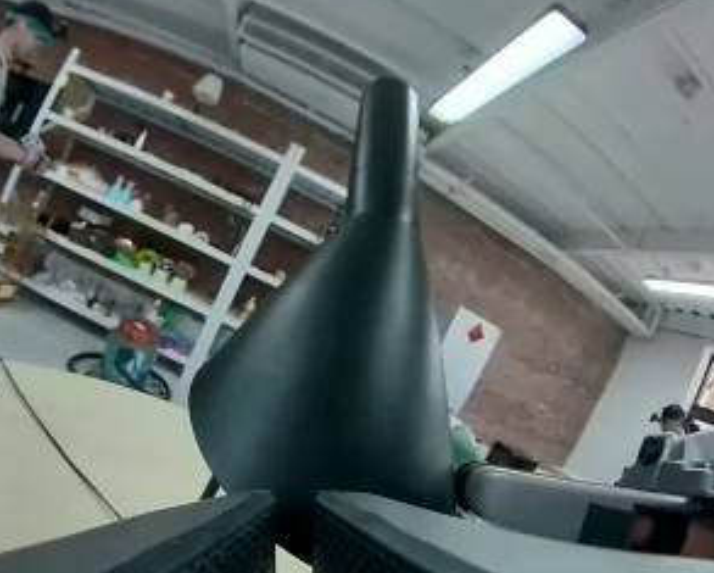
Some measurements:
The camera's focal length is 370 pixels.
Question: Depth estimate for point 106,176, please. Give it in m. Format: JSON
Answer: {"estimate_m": 2.677}

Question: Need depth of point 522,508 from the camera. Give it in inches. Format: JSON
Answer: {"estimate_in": 5.6}

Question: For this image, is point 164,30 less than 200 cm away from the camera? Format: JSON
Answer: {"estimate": false}

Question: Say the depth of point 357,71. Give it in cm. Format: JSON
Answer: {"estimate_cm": 254.4}

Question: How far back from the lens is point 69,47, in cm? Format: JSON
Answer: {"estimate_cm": 251.5}

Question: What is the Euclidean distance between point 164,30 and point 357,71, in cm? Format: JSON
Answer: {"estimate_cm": 190.2}

